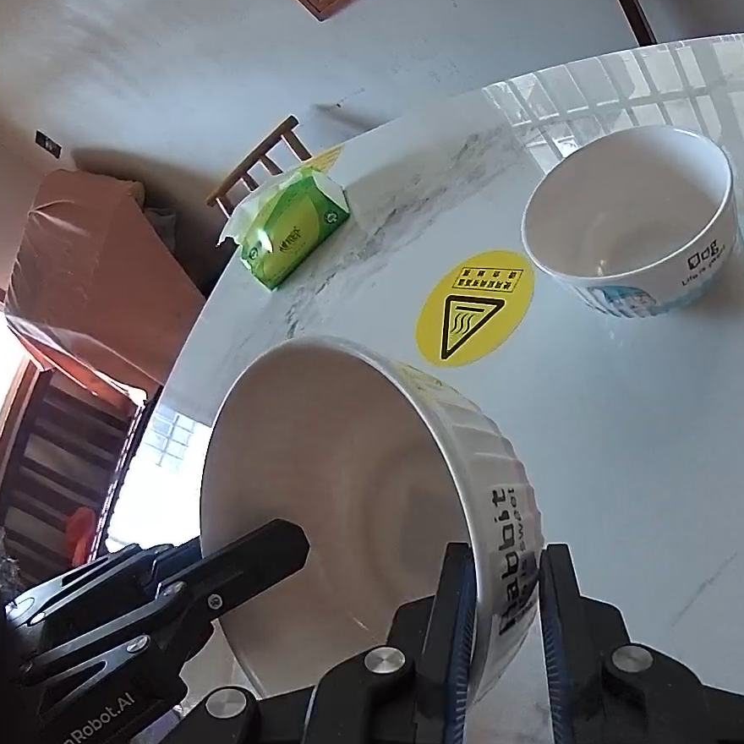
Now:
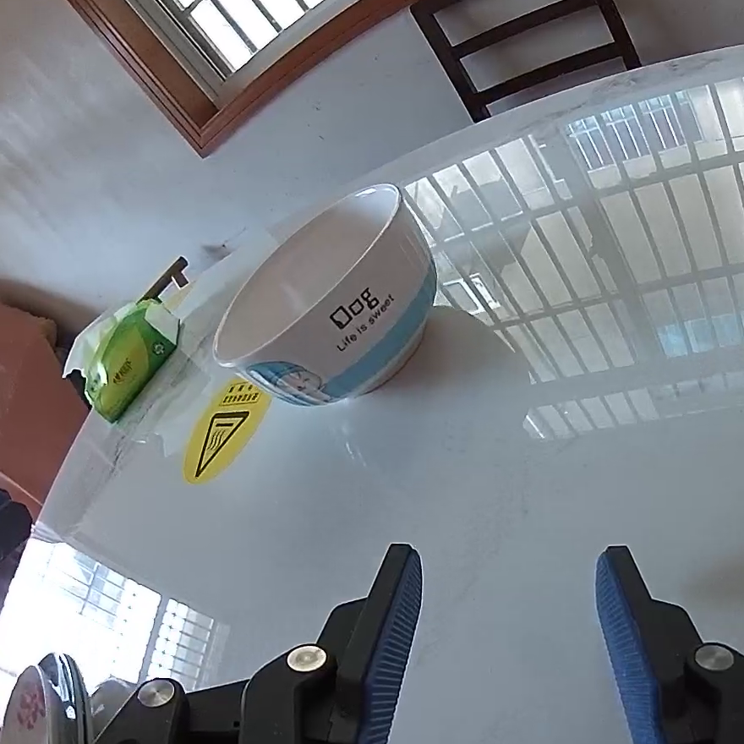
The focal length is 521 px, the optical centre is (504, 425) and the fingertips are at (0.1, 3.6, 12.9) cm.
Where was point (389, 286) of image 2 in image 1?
[724, 239]
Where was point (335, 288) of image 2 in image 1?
[696, 240]
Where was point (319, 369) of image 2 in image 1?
[659, 296]
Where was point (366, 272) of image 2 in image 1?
[716, 229]
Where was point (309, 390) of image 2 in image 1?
[638, 309]
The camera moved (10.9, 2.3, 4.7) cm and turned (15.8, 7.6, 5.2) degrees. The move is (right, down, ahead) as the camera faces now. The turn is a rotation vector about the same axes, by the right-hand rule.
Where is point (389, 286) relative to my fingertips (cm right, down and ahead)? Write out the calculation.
Match in image 1: (724, 239)
Lens distortion: too large to triangulate
Depth by eye ≈ 18.9 cm
Right of the camera ≈ -4.3 cm
Down from the camera ≈ -5.2 cm
From the fingertips = (right, down, depth) − fingertips = (-4.3, -5.2, 18.9) − (0.1, 3.6, 12.9) = (-4.4, -8.8, 6.0) cm
If I closed now, would that point be between the fingertips? no
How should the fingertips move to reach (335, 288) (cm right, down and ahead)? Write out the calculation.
Match in image 1: (696, 240)
Lens distortion: too large to triangulate
Depth by eye ≈ 17.4 cm
Right of the camera ≈ -6.0 cm
Down from the camera ≈ -4.9 cm
From the fingertips = (right, down, depth) − fingertips = (-6.0, -4.9, 17.4) − (0.1, 3.6, 12.9) = (-6.1, -8.5, 4.5) cm
If I closed now, would that point be between the fingertips? no
